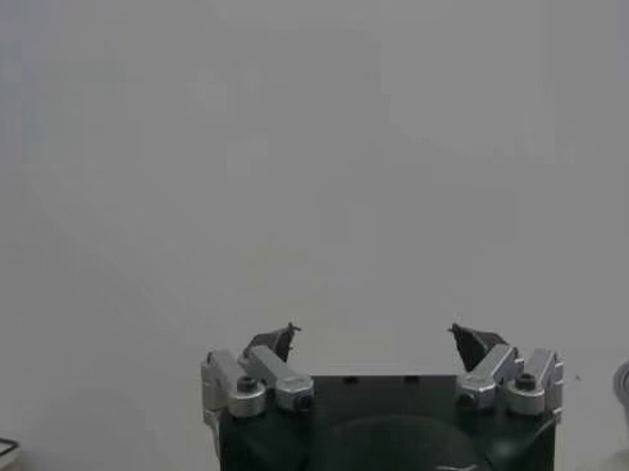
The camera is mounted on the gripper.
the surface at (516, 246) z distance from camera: 53 cm
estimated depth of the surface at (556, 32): 52 cm
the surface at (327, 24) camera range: 51 cm
